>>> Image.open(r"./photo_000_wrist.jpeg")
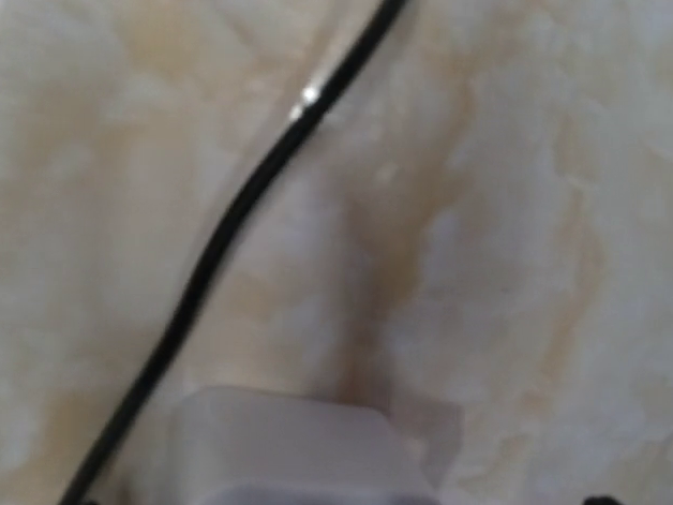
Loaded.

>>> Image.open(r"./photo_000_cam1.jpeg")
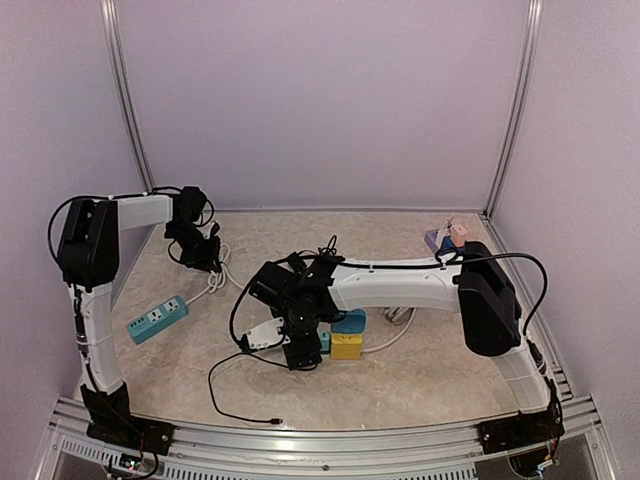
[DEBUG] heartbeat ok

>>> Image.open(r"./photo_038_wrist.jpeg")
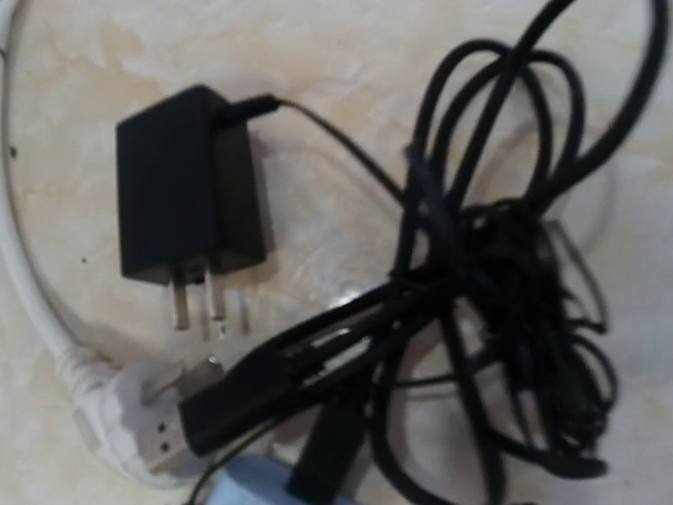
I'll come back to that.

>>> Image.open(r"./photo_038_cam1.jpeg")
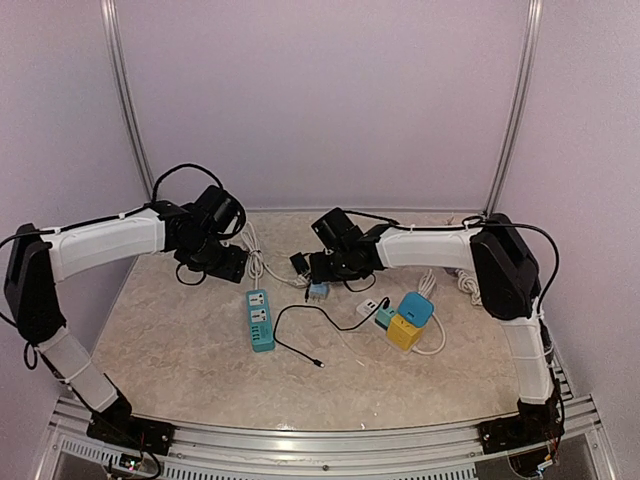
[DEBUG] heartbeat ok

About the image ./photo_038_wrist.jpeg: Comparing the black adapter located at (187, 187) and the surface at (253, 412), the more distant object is the black adapter located at (187, 187).
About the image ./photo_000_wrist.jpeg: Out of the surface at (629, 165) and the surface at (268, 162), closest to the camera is the surface at (268, 162).
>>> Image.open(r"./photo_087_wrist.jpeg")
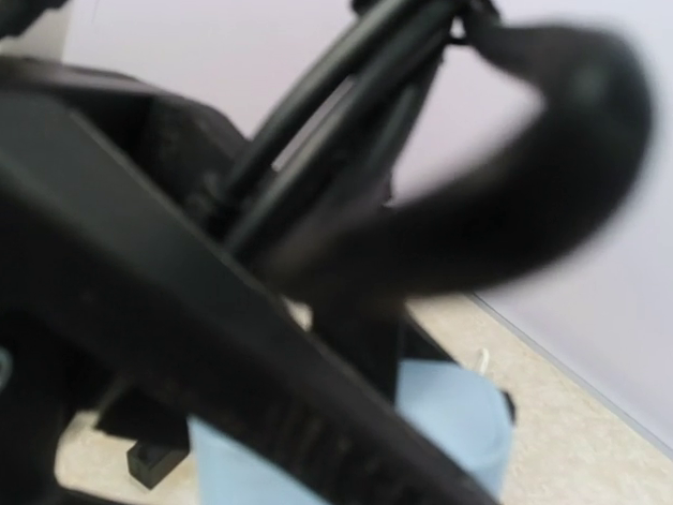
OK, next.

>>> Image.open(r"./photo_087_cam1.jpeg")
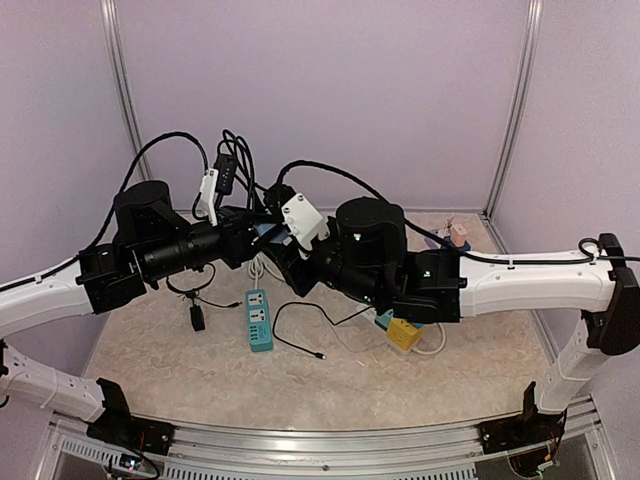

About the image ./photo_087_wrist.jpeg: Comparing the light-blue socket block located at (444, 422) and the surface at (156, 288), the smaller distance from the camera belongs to the surface at (156, 288).
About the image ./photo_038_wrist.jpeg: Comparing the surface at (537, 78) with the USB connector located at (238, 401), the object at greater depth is the surface at (537, 78).
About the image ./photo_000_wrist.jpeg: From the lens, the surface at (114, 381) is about 99 millimetres away.
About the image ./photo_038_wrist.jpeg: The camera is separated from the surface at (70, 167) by 183 millimetres.
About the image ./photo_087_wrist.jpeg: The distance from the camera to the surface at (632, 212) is 561 millimetres.
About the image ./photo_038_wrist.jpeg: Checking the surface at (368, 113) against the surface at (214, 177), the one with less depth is the surface at (214, 177).
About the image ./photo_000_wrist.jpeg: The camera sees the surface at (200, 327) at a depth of 101 millimetres.
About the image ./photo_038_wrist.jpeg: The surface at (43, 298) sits 171 millimetres from the camera.
